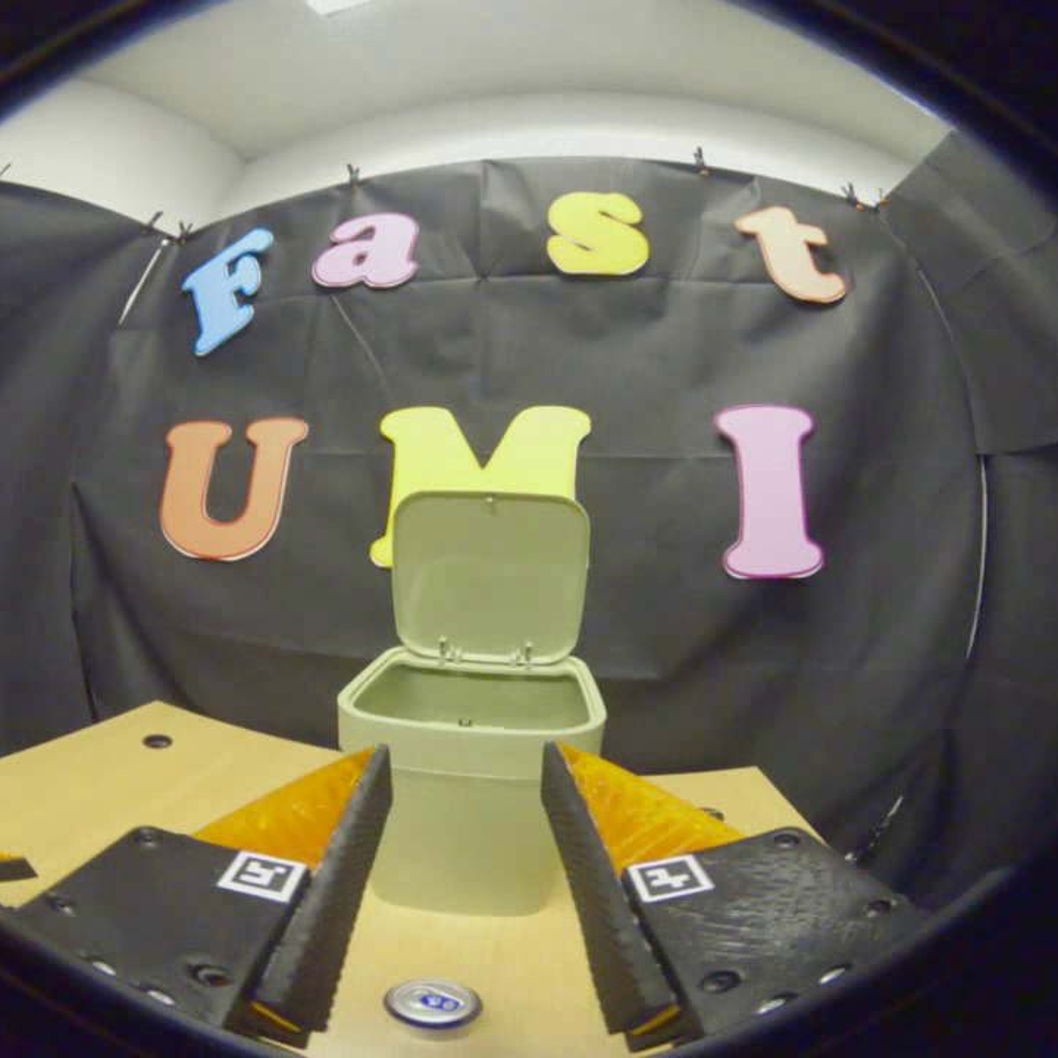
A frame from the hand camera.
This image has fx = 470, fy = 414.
Measured across, the lid at column 485, row 545 comes to 0.199 m.
